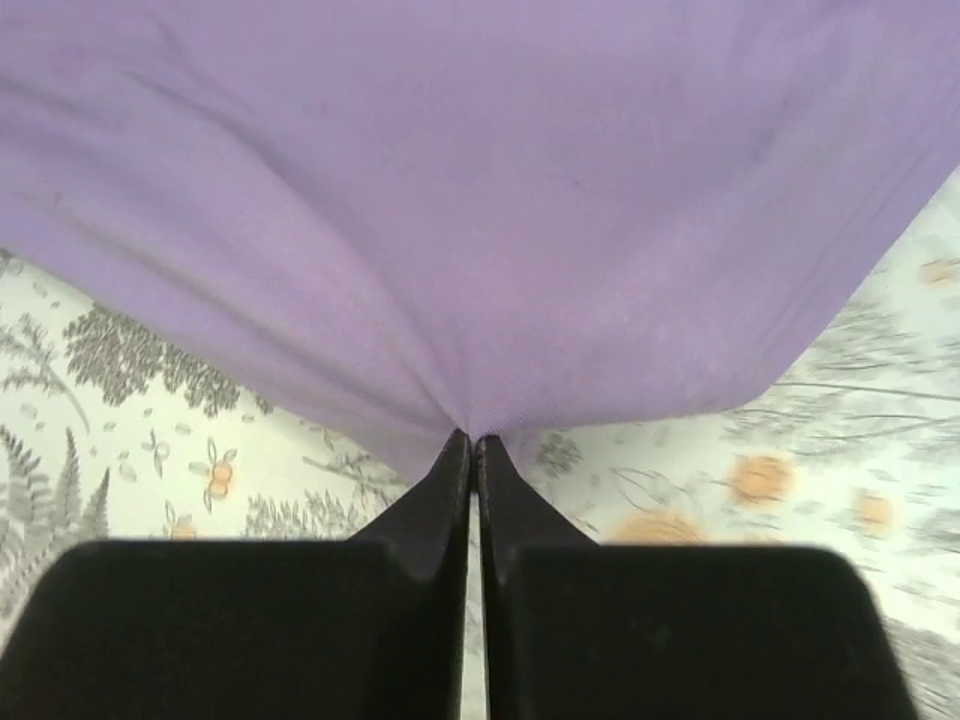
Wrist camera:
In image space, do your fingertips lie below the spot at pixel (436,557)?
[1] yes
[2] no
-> [2] no
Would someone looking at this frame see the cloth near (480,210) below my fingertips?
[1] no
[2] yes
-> [1] no
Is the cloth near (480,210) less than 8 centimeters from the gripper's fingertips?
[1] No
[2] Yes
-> [1] No
